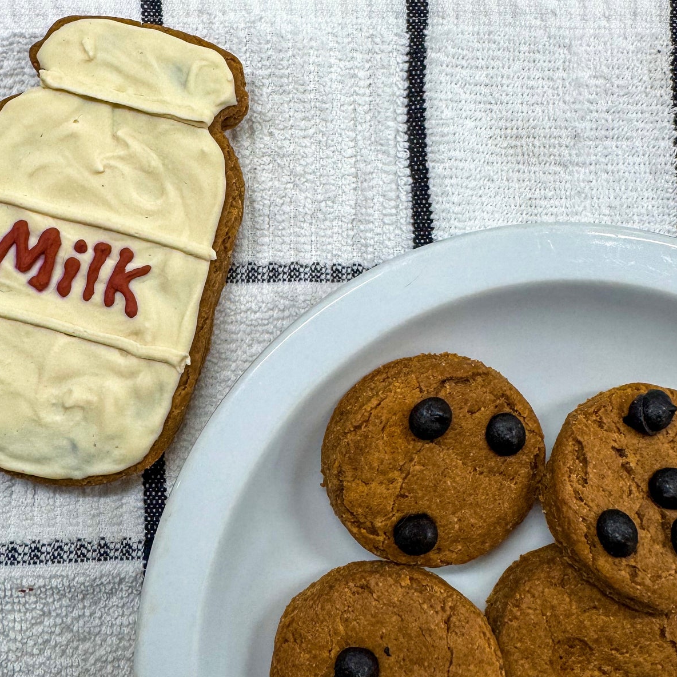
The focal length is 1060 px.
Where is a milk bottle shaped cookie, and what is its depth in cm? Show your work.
Location: (85, 255)
Endpoints: (12, 470), (158, 31)
Size in the image = √((158 - 12)² + (470 - 31)²) = 463 px
True size ≈ 10.7 cm
Distance = focal length · true size / size in the image = 1060 · 10.7 / 463 = 24.5 cm
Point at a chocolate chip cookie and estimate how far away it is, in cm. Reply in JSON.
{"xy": [586, 675], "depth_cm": 22.9}
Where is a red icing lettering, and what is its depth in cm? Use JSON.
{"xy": [70, 265], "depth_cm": 24.3}
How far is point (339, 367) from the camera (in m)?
0.235
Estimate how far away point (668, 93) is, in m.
0.265
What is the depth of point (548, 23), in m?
0.264
